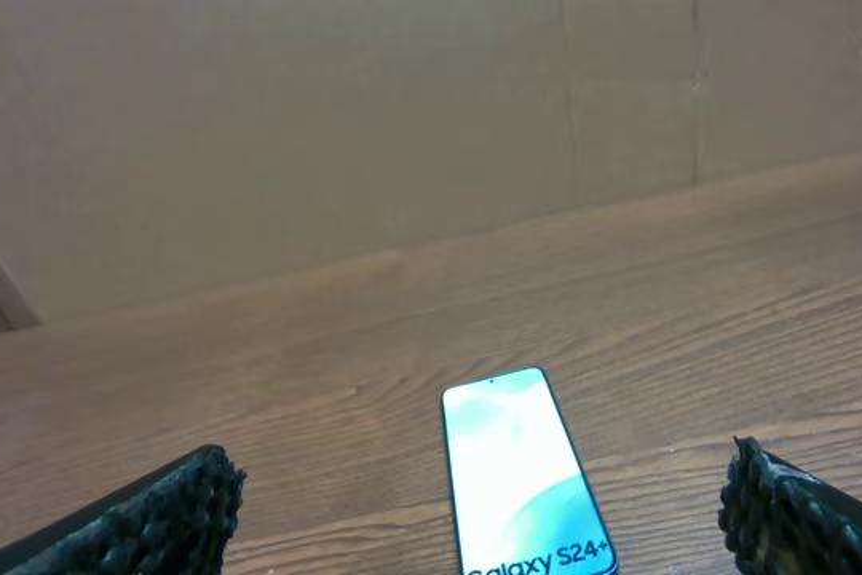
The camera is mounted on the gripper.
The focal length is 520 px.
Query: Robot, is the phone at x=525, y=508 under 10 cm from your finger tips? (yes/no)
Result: no
